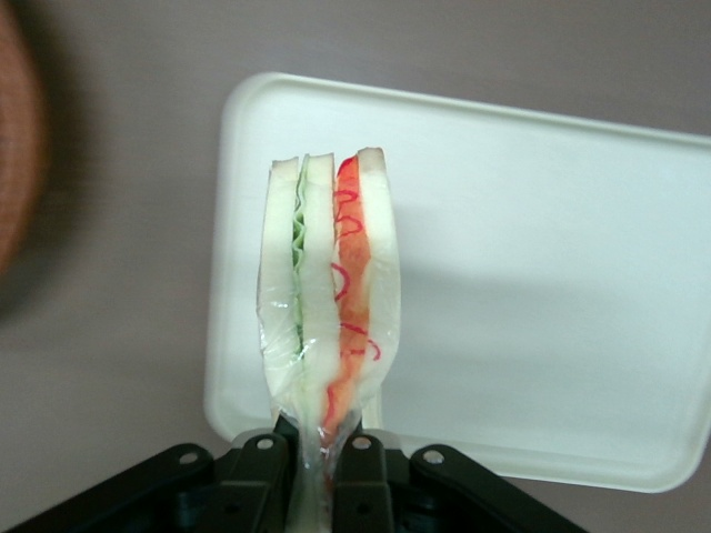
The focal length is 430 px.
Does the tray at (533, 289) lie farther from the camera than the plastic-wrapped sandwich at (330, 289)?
yes
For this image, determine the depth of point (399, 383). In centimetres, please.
Looks like 33 centimetres.
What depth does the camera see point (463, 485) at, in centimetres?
That's 10 centimetres.
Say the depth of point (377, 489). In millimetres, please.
The camera is 92 millimetres from point (377, 489).
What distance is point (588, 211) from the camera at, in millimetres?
299 millimetres.
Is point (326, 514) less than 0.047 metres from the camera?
no
